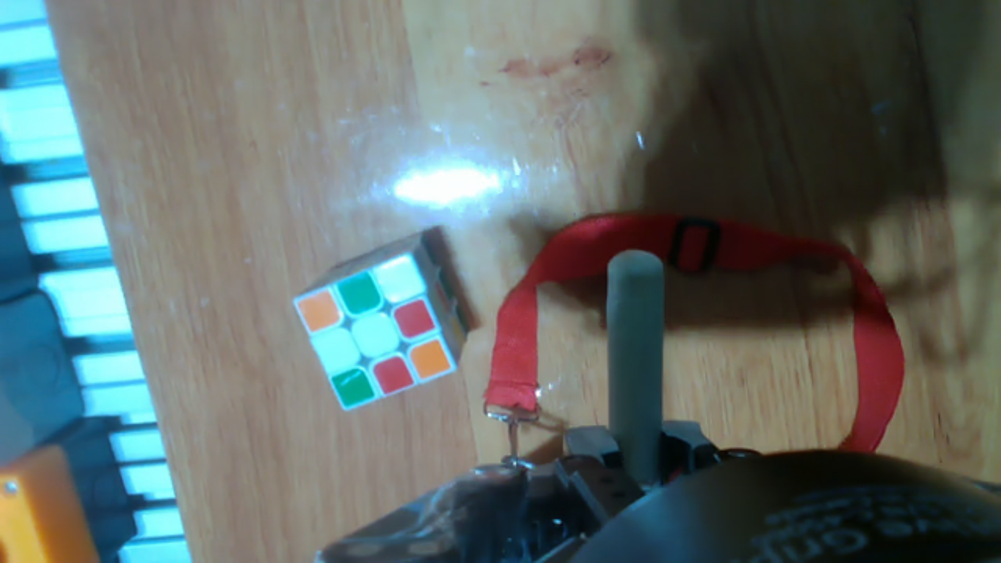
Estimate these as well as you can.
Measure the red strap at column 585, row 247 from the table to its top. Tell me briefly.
I'd say 1.9 centimeters.

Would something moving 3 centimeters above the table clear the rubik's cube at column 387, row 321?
no

